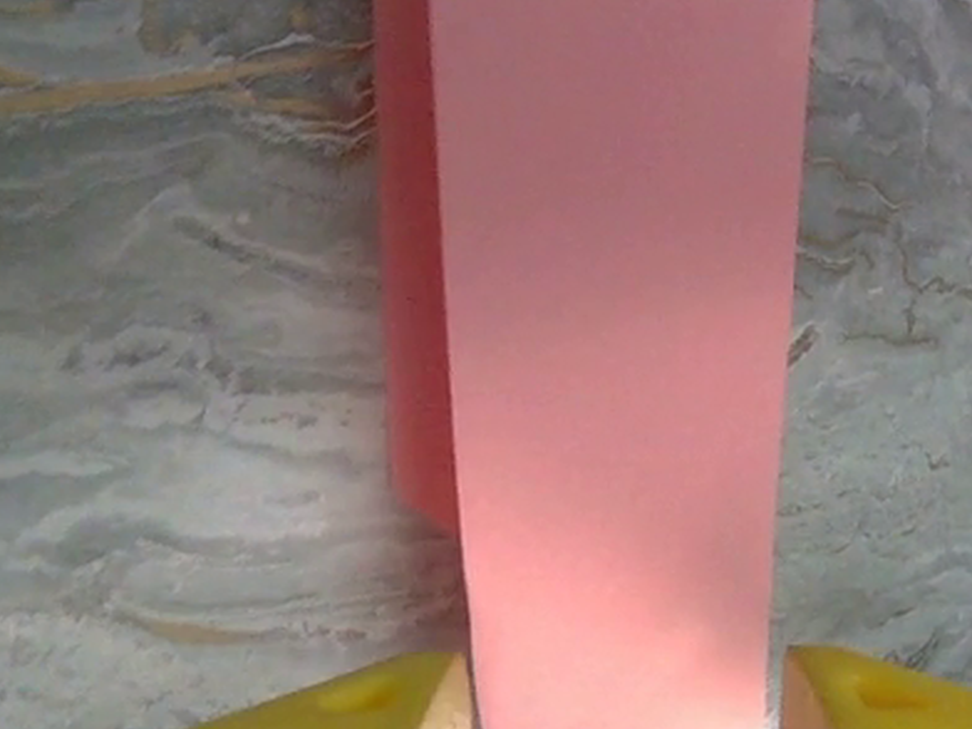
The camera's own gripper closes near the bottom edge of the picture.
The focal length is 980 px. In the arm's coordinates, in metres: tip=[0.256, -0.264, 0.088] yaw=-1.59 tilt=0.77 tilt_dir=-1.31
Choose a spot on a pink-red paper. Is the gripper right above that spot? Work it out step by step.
Pink-red paper: pixel (591, 11)
Spot straight below the gripper: (282, 479)
Offset right in the image: about 0.048 m
Offset up in the image: about 0.068 m
Image right, in the arm's axes = (cos(yaw), sin(yaw)) = (cos(-1.59), sin(-1.59)) = (-0.019, -1.000)
Image up, in the arm's axes = (-sin(yaw), cos(yaw)) = (1.000, -0.019)
Move = offset right * image right + offset up * image up = 0.048 * (-0.019, -1.000) + 0.068 * (1.000, -0.019) = (0.067, -0.049) m
New position = tip + move = (0.256, -0.264) + (0.067, -0.049) = (0.323, -0.313) m
Distance to move = sqrt(0.067^2 + (-0.049)^2) = 0.083 m
Lined up (within 0.02 m)? 0.083 >= 0.02, so no
